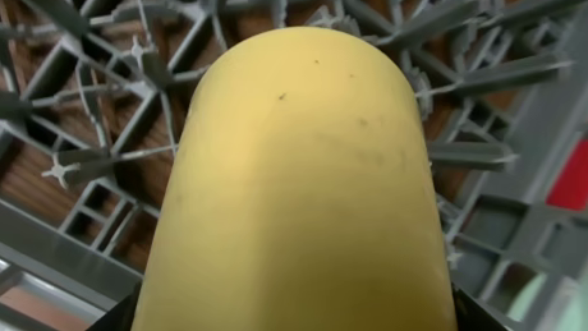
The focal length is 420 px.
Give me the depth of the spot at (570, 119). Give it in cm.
About 23.5 cm
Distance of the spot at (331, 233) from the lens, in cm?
About 6.6 cm
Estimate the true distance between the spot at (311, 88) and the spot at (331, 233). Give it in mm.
About 30 mm
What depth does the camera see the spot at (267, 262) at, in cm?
About 6.3 cm
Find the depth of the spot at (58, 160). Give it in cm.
About 20.3 cm
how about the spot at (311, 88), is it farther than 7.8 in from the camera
No
